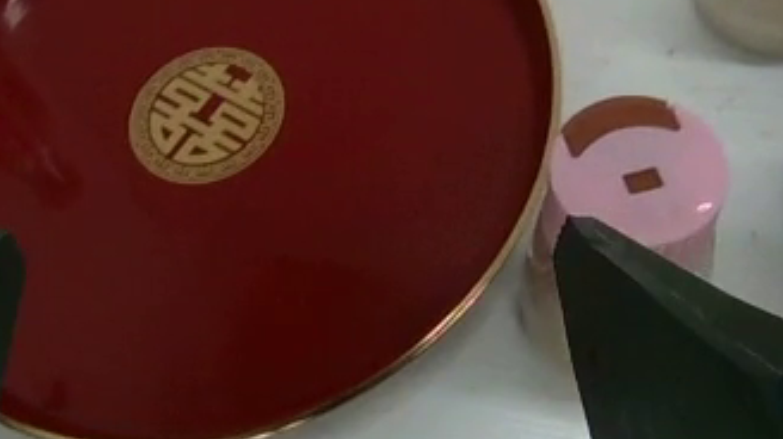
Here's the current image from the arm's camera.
A gripper closing on the gold emblem near [208, 108] needs an opening of about 6.9 centimeters.
Looking through the camera, the gold emblem near [208, 108] is about 41.6 centimeters away.
